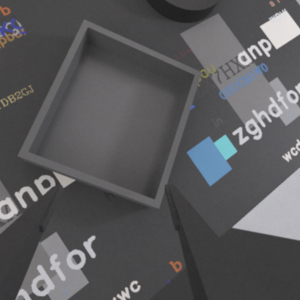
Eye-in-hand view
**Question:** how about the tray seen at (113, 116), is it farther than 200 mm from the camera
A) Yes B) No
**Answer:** A)

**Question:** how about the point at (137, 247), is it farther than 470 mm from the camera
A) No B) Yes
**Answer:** A)

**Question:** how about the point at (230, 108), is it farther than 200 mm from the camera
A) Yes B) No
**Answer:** A)

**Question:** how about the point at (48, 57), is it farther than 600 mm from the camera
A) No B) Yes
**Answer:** A)

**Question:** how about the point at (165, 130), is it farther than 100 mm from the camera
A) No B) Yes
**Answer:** B)

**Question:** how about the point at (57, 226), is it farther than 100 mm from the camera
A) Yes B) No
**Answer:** A)

